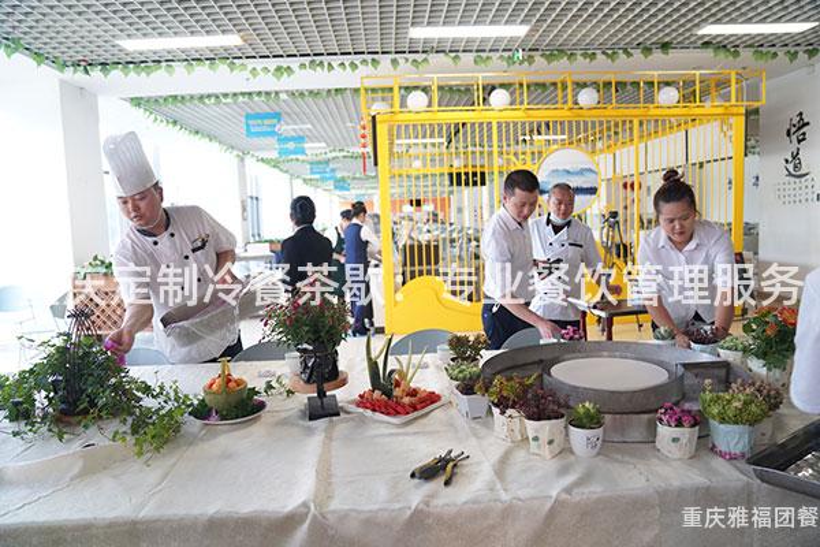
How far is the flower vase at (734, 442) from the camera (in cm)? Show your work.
Endpoints: (709, 439), (753, 439)
True span ≈ 11.0 cm
Apparent span = 753 - 709 = 44 px
Focal length ≈ 580 px
Depth = focal length * true span / apparent span = 580 * 11.0 / 44 = 145.0 cm
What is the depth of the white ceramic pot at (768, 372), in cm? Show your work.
Endpoints: (746, 366), (791, 368)
True span ≈ 14.8 cm
Apparent span = sqrt((791 - 746)^2 + (368 - 366)^2) = 45 px
Depth = focal length * true span / apparent span = 580 * 14.8 / 45 = 190.8 cm
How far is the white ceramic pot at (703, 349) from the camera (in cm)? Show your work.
Endpoints: (691, 348), (718, 349)
True span ≈ 10.4 cm
Apparent span = sqrt((718 - 691)^2 + (349 - 348)^2) = 27 px
Depth = focal length * true span / apparent span = 580 * 10.4 / 27 = 223.4 cm
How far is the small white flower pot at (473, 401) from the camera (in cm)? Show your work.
Endpoints: (452, 396), (489, 409)
True span ≈ 12.1 cm
Apparent span = sqrt((489 - 452)^2 + (409 - 396)^2) = 39 px
Depth = focal length * true span / apparent span = 580 * 12.1 / 39 = 179.9 cm
